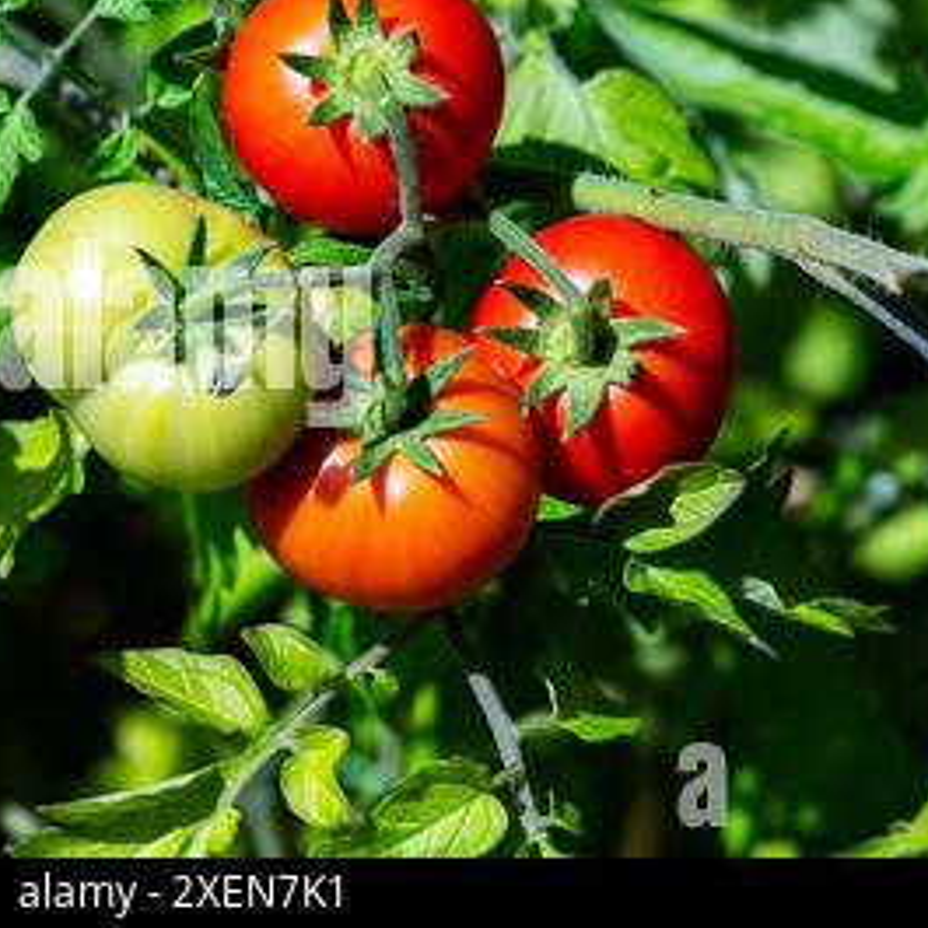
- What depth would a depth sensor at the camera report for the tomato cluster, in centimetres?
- 74.5 centimetres
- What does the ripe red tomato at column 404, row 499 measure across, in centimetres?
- 5.9 centimetres
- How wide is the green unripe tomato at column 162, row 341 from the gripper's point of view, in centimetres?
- 6.8 centimetres
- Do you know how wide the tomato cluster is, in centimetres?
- 14.4 centimetres
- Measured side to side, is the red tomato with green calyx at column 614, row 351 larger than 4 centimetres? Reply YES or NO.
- YES
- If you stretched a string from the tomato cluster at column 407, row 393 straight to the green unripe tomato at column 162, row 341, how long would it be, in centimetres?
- 5.2 centimetres
